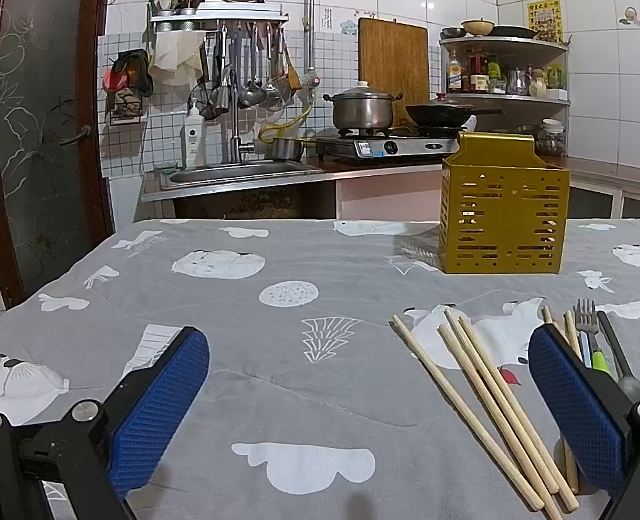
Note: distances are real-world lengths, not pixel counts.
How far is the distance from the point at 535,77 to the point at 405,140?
1.031 meters

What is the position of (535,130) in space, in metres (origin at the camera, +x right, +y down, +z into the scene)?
(1.220, -0.726, 1.883)

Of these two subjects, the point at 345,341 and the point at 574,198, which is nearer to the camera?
the point at 345,341

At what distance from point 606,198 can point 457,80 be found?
43.27 inches

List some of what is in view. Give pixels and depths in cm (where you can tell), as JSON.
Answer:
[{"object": "sink counter", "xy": [234, 176]}, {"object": "yellow slotted utensil holder", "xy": [503, 220], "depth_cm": 41.0}, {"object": "door", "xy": [45, 104], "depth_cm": 122.3}, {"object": "pot", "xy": [366, 110], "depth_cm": 139.6}]

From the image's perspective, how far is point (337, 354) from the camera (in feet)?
0.983

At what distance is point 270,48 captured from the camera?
4.881ft

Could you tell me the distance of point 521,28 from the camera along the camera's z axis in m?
1.593

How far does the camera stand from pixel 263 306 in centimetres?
37.8

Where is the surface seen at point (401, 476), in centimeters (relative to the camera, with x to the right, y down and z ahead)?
(4.0, 11.8, 18.4)

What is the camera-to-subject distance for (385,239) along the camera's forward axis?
55.2 cm

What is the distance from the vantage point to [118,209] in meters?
1.484

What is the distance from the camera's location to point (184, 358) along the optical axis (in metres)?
0.100

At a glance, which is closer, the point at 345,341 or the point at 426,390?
the point at 426,390

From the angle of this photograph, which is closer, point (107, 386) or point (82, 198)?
point (107, 386)

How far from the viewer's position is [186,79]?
1.322 metres

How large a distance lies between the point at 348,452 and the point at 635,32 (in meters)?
2.175

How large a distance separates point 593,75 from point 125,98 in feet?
7.235
